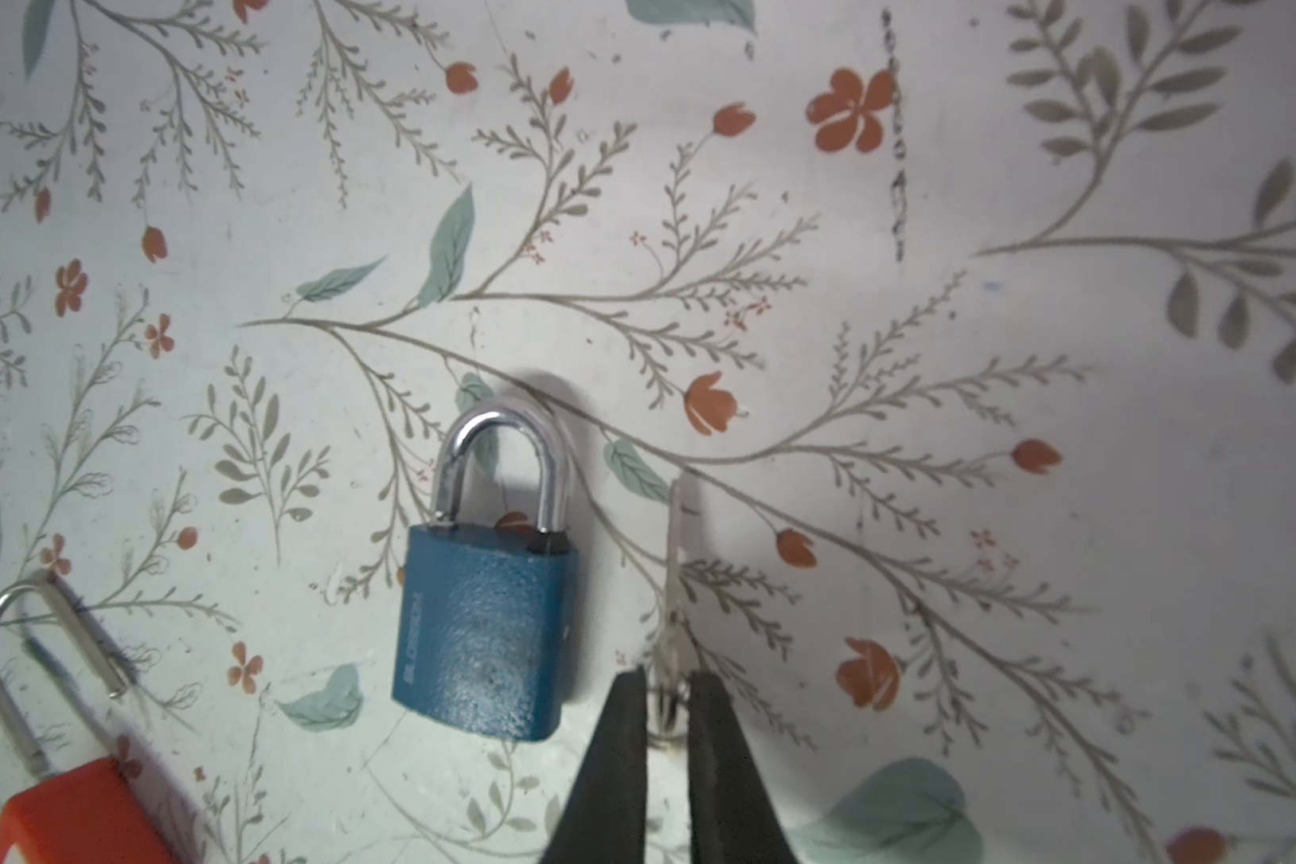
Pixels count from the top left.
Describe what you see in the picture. My dark gripper holds a thin metallic object, likely a key, above a floral-patterned surface with a closed blue padlock and part of a red lock with an open shackle.
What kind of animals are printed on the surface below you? No animals; flowers, leaves and stems.
How wide is the blue padlock seen at column 489, row 629, for grasping purposes in millimeters? 37 millimeters
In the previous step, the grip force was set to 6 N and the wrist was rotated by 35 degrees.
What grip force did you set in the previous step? The grip force was set to 6 N.
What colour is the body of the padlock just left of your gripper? The padlock's body is blue.
At what distance from the camera does the blue padlock seen at column 489, row 629 appear in millimeters? 106 millimeters
